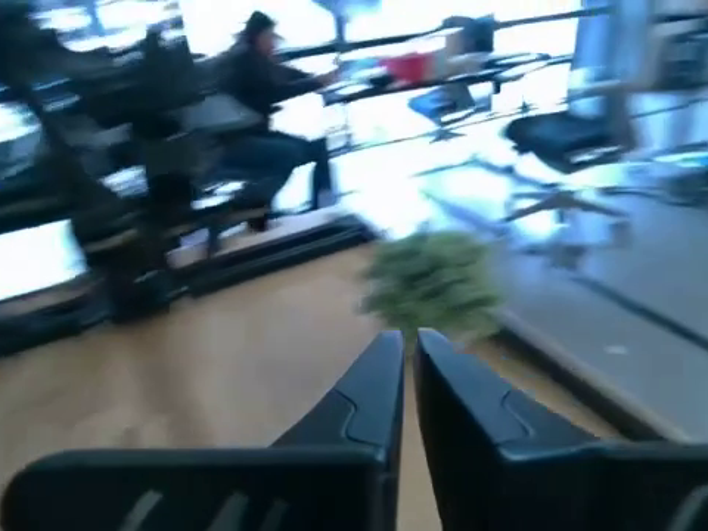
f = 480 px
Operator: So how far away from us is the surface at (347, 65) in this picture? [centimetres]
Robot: 280.1cm.
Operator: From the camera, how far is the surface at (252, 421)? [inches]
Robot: 18.8in.
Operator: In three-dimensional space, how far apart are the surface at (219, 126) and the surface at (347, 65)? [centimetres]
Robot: 257.8cm.
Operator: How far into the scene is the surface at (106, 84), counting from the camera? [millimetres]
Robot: 469mm.
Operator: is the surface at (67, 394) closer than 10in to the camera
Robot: No.
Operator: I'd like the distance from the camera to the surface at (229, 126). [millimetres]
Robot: 444mm.
